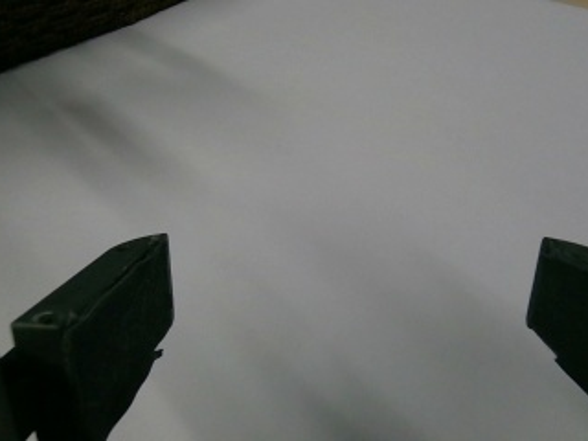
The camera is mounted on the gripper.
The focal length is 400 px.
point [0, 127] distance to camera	0.28 metres
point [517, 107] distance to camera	0.25 metres
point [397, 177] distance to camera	0.22 metres
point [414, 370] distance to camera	0.15 metres
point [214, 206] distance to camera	0.22 metres
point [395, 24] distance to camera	0.33 metres
